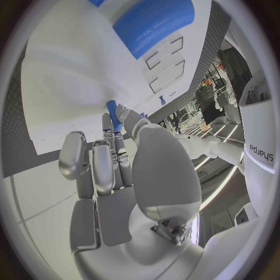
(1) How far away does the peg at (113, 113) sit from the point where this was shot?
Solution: Roughly 12.0 cm.
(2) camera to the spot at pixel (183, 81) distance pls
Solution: Estimated at 18.0 cm.
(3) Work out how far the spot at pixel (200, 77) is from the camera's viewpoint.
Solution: It's about 19.8 cm away.
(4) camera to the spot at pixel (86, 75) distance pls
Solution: Close to 6.7 cm.
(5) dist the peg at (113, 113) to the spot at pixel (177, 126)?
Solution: They're about 79.2 cm apart.
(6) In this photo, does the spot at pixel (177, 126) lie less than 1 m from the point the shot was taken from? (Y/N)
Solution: Y
